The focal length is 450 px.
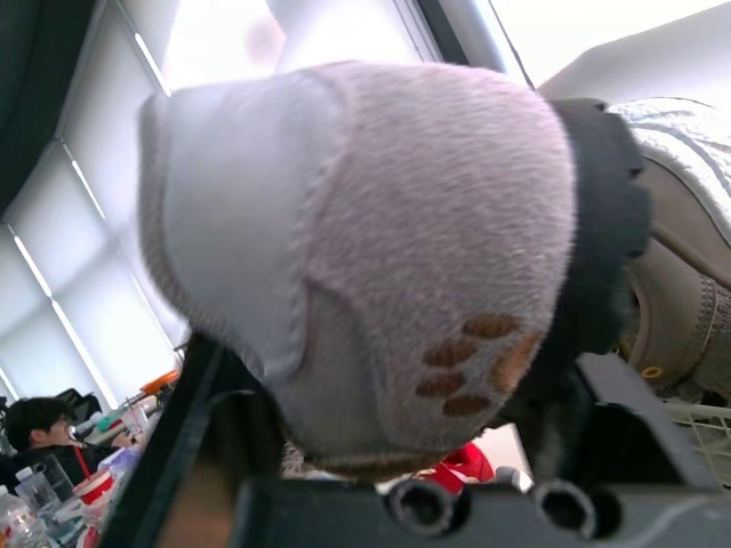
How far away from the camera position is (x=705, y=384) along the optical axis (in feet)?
0.57

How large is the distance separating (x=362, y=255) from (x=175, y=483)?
43 mm

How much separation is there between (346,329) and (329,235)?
1.3cm

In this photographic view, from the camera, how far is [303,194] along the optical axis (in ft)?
0.21

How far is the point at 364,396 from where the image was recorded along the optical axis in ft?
0.20

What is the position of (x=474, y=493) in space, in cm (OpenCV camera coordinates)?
(1.4, 2.8, 5.7)

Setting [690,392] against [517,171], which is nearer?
[517,171]

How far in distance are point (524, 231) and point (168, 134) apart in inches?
2.13

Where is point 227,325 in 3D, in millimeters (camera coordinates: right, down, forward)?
(-21, 8, 66)

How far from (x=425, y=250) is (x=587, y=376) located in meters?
0.03

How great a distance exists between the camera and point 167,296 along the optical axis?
6.9 centimetres

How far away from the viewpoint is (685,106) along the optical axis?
17.7 centimetres

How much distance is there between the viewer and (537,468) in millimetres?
69

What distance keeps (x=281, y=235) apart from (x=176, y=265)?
0.02m

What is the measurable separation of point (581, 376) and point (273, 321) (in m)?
0.05

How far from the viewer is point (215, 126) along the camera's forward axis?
69 mm

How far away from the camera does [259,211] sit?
6.6 centimetres

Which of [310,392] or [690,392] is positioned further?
[690,392]

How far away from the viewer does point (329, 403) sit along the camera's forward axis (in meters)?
0.06

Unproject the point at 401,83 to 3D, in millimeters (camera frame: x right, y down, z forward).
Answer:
(5, -27, 63)

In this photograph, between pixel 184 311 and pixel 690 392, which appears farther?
pixel 690 392
